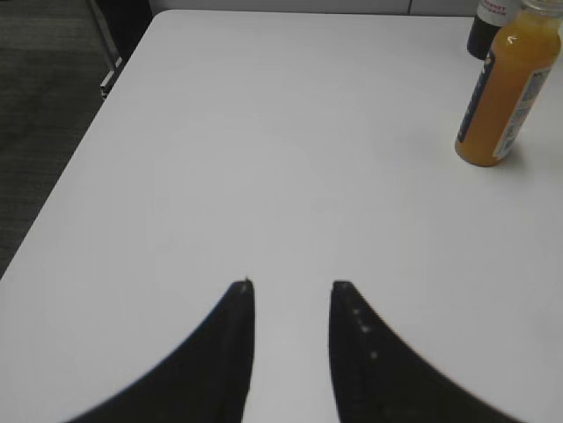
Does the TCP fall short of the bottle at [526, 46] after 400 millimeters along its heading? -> No.
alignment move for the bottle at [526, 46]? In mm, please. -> 198 millimeters right and 65 millimeters up.
